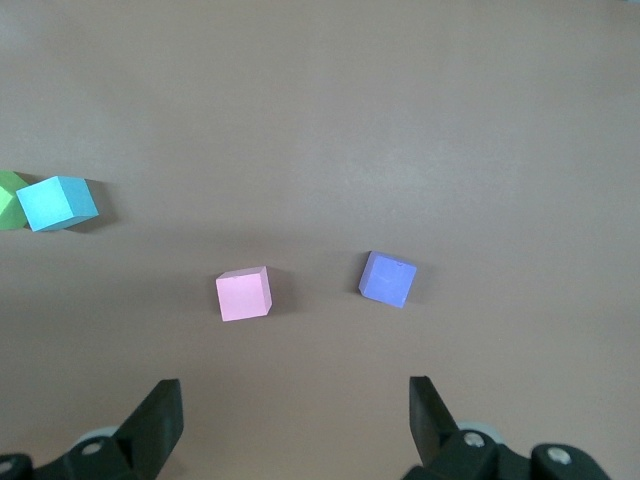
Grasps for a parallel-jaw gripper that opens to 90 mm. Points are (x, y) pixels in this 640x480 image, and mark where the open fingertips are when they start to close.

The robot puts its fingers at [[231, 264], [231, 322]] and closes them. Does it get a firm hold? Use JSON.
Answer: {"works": true}

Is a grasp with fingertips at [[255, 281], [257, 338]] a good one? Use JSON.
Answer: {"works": false, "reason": "finger_hits_object"}

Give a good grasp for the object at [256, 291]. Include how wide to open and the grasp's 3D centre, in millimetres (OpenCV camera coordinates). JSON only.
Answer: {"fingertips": [[244, 264], [247, 320]], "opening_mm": 81, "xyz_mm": [-109, 73, 554]}

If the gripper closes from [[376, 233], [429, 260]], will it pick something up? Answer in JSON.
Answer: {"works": false, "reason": "slips"}

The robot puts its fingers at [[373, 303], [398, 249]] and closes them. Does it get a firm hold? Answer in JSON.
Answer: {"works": true}

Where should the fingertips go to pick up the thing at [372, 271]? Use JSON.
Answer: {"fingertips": [[359, 294], [412, 259]]}

